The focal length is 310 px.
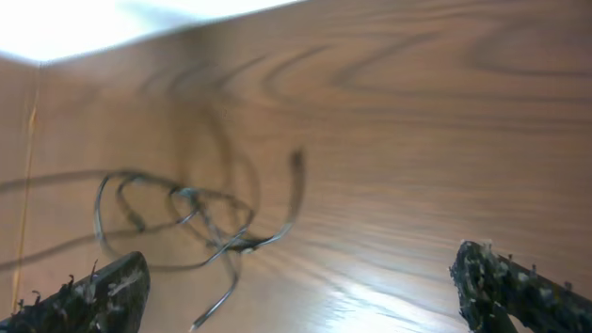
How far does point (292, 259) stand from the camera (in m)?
0.376

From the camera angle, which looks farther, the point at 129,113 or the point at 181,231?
the point at 129,113

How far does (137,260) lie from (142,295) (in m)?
0.012

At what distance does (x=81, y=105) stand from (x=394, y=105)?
0.706 metres

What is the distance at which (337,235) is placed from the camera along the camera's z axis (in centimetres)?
34.6

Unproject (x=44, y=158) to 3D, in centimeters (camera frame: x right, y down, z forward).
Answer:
(-65.9, -2.1, 78.6)

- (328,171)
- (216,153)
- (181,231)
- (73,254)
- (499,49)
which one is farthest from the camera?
(73,254)

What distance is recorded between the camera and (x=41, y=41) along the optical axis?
2.133 ft

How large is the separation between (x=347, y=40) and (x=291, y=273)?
0.284 m

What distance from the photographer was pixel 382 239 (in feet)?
1.046

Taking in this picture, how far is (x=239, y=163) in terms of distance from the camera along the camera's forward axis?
427mm

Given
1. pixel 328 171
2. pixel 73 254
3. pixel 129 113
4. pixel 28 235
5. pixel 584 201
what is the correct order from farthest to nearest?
pixel 28 235, pixel 73 254, pixel 129 113, pixel 328 171, pixel 584 201

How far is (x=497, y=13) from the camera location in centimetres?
27.4

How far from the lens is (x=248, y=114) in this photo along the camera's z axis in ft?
1.384

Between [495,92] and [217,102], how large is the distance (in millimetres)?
348

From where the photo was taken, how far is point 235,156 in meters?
0.431

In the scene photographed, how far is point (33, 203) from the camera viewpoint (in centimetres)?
81.0

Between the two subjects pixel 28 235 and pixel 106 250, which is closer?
pixel 106 250

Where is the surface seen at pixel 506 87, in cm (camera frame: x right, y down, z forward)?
(18.5, -6.9, 26.8)

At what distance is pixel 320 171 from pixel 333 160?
0.021 metres

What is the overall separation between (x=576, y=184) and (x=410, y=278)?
15.7 centimetres

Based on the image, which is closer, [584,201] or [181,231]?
[584,201]

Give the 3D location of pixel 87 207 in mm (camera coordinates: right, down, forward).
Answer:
(-454, 89, 653)
